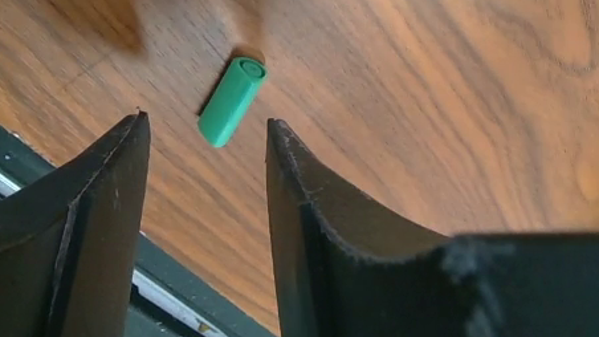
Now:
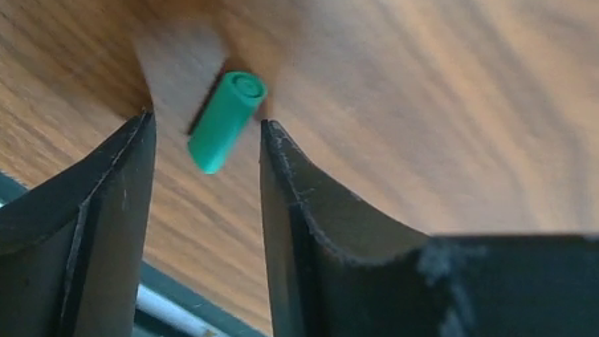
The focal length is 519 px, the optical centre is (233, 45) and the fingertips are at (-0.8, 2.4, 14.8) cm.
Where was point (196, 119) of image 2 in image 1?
[206, 101]
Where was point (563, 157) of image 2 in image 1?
[519, 142]
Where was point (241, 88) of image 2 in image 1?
[247, 70]
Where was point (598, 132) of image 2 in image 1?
[546, 119]
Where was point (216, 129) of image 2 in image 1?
[224, 109]
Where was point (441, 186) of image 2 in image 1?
[417, 169]
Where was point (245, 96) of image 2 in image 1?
[251, 76]
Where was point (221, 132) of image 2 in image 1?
[228, 111]
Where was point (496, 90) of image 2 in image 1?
[460, 79]
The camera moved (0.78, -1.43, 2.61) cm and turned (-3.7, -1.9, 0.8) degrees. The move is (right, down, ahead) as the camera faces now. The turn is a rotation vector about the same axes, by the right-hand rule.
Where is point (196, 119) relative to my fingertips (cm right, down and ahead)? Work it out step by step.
Same point in image 1: (206, 101)
Lens distortion: small
With the camera's turn undone = (206, 101) rotated by (3.7, 1.9, -0.8) degrees = (224, 67)
Shift in y = 67 − 119 = -52 px
Pixels from centre = 67 − 45 = 22 px
Depth = (focal length × move down − pixels from centre × move ahead) / shift = (519 × (-1.43) − 22 × 2.61) / (-52) = (-742.17 − 57.42) / (-52) = -799.59 / (-52) = 15.4 cm
Right of the camera = (x − centre x) × depth / focal length = (196 − 233) × 15.4 / 519 = -1.1 cm
Down from the camera = (y − centre y) × depth / focal length = (119 − 45) × 15.4 / 519 = 2.2 cm
Offset = (right, down, depth) − fingertips = (-1.1, 2.2, 15.4) − (-0.8, 2.4, 14.8) = (-0.3, -0.2, 0.6) cm
Between the fingers? maybe
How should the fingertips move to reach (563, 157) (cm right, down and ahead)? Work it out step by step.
Same point in image 1: (519, 142)
Lens distortion: small
With the camera's turn undone = (519, 142) rotated by (3.7, 1.9, -0.8) degrees = (540, 105)
Shift in y = 105 − 157 = -52 px
Pixels from centre = 105 − 45 = 60 px
Depth = (focal length × move down − pixels from centre × move ahead) / shift = (519 × (-1.43) − 60 × 2.61) / (-52) = (-742.17 − 156.6) / (-52) = -898.77 / (-52) = 17.3 cm
Right of the camera ≈ 11.2 cm
Down from the camera ≈ 3.8 cm
Offset = (right, down, depth) − fingertips = (11.2, 3.8, 17.3) − (-0.8, 2.4, 14.8) = (12.0, 1.4, 2.5) cm
Between the fingers? no
